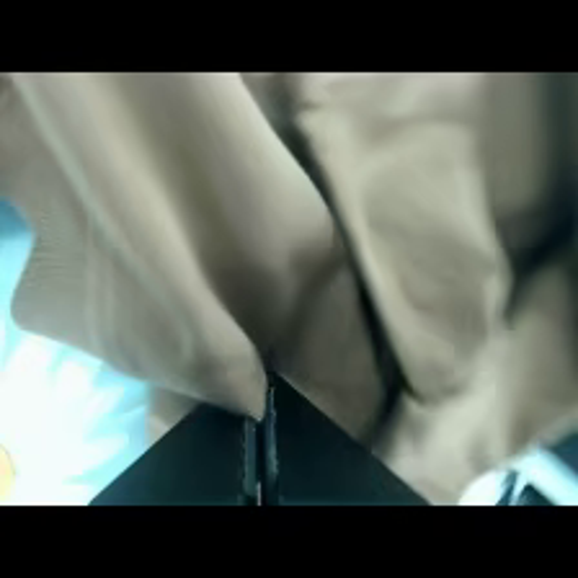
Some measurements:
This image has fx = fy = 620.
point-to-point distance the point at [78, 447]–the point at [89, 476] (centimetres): 1.4
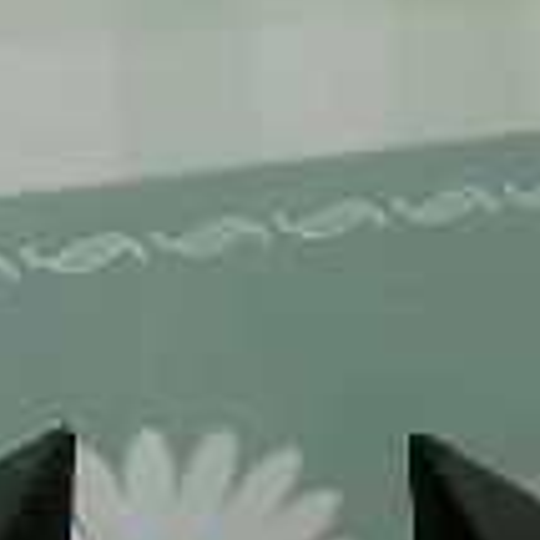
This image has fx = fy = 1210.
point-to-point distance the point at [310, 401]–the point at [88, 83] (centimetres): 10.9
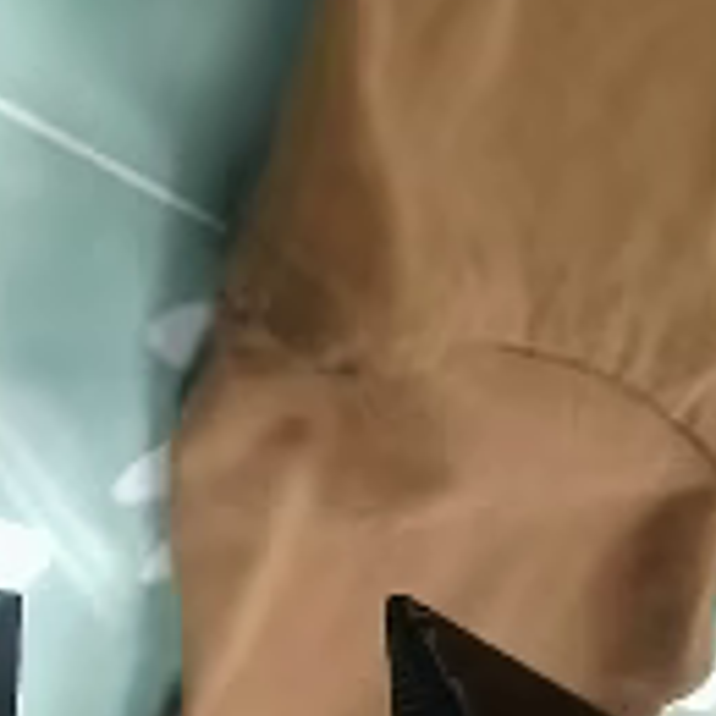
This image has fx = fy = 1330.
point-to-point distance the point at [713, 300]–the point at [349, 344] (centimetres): 11.5
